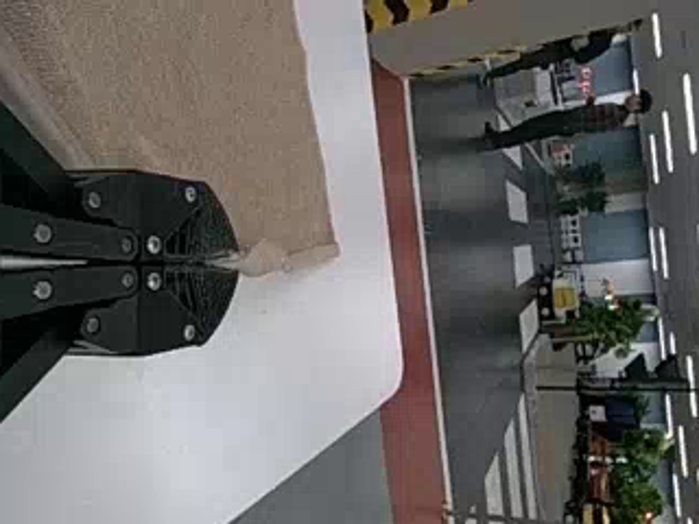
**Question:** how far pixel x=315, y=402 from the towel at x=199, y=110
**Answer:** around 26.6 centimeters

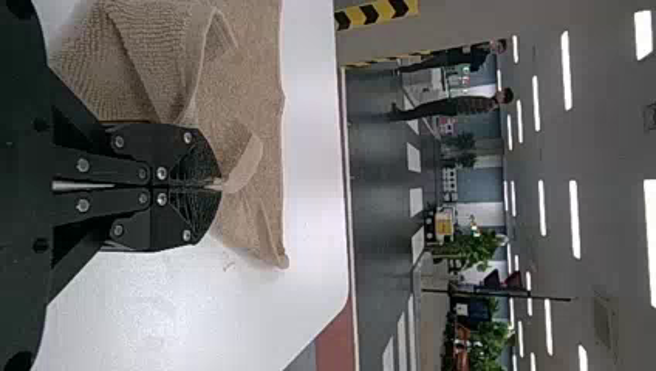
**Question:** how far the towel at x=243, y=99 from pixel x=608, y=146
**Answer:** around 508.5 centimeters

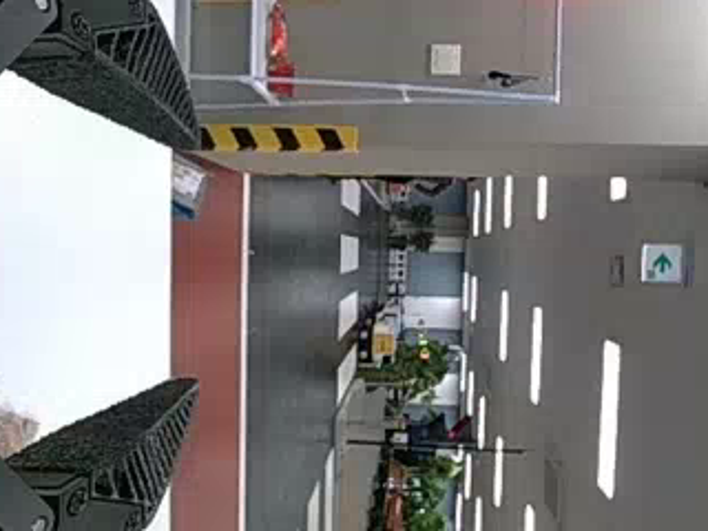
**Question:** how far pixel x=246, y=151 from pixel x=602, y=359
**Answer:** around 346.0 centimeters

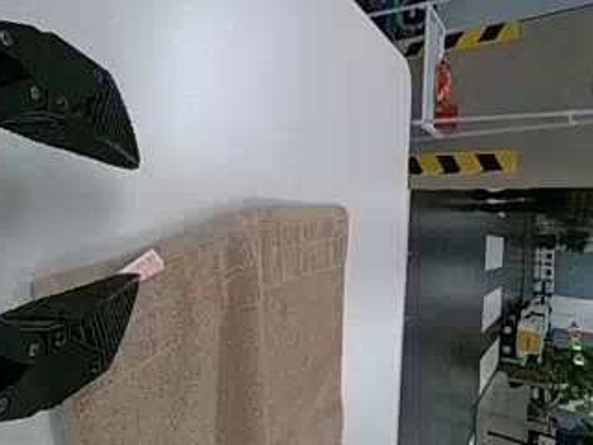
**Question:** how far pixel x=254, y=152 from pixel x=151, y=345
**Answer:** around 17.3 centimeters

